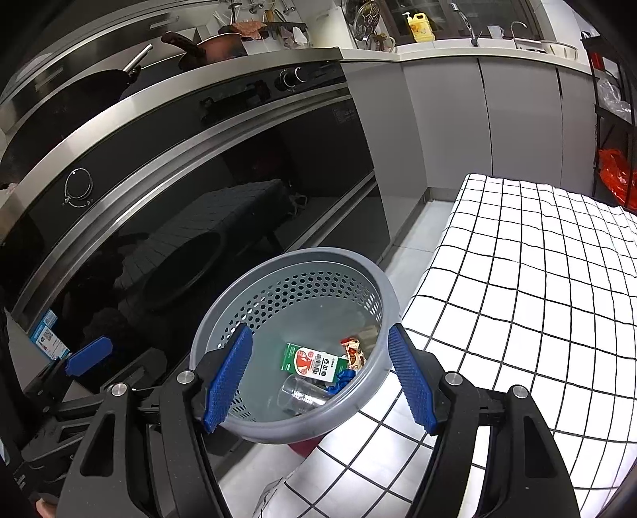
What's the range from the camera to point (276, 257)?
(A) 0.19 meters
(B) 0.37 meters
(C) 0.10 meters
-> B
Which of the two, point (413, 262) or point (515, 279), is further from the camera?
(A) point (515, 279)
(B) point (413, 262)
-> B
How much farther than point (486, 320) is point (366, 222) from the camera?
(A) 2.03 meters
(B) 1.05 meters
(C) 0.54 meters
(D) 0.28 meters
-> C
